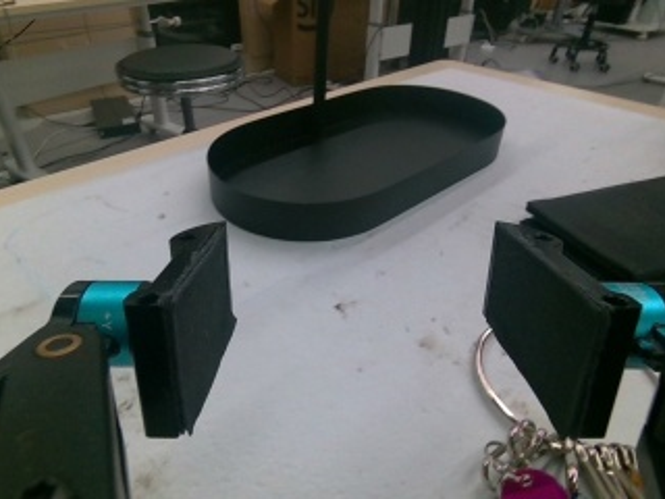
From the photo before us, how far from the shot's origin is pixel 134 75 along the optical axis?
1035 millimetres

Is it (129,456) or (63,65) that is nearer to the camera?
(129,456)

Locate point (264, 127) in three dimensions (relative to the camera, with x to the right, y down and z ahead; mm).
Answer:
(-61, -109, 403)

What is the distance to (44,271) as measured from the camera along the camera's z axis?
273mm

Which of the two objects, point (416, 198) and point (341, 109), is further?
point (341, 109)

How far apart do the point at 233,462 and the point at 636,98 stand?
315.3cm

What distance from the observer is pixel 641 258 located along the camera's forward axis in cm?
27.1

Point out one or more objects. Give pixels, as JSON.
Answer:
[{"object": "pink tag", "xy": [526, 485]}]

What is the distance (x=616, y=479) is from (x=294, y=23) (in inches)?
103.95

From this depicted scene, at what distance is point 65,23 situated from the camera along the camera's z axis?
5.432 ft

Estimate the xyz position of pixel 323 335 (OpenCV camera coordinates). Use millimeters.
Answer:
(-5, 45, 237)

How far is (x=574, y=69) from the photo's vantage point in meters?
3.076

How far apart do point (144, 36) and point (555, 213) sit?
183.5 cm

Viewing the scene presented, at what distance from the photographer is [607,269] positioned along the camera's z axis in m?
0.271

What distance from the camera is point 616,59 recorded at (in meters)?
3.337

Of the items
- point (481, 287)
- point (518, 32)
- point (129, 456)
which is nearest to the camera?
point (129, 456)

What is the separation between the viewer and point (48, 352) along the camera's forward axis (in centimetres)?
6.5

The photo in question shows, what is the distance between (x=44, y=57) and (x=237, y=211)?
163.4 cm
